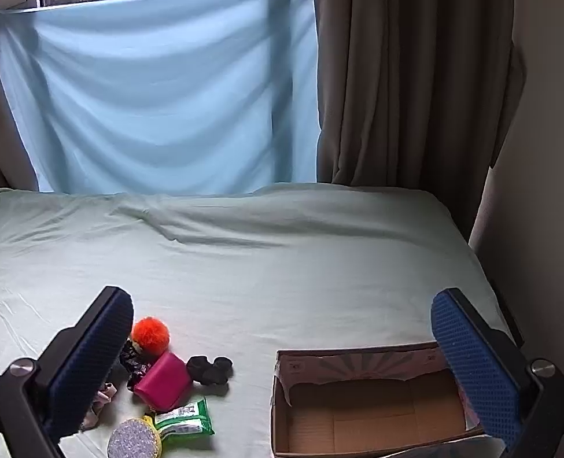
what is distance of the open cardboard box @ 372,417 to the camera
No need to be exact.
50 centimeters
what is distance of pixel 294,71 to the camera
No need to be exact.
103 centimeters
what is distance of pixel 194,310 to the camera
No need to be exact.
71 centimeters
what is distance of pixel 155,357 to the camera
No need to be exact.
60 centimeters
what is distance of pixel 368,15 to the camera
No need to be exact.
71 centimeters
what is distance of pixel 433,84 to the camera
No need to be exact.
88 centimeters
